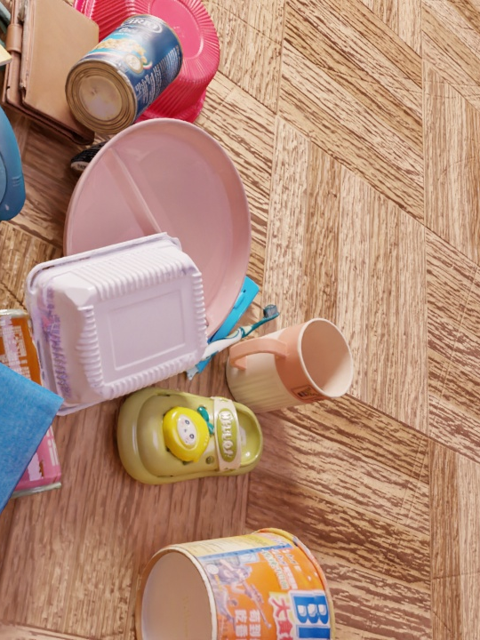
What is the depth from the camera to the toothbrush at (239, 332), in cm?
86.7
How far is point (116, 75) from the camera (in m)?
0.736
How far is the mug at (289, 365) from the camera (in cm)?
84.3
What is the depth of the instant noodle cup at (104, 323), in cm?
72.0
